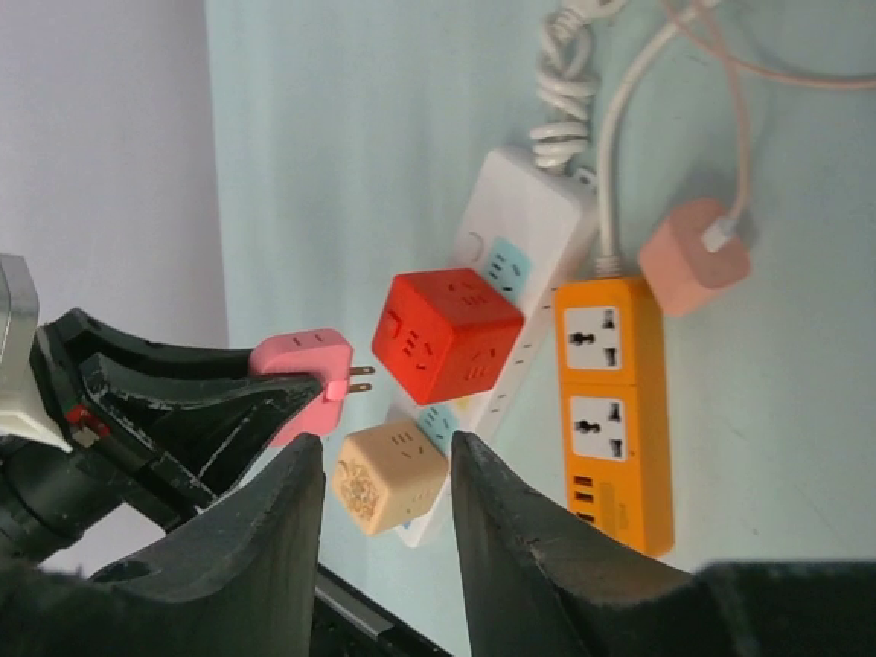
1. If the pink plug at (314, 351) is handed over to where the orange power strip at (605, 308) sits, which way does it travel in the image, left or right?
Right
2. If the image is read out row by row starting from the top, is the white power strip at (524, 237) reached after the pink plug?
No
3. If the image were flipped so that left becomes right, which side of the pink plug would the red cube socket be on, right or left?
Left
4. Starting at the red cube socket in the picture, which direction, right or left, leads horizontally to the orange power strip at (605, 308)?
Right
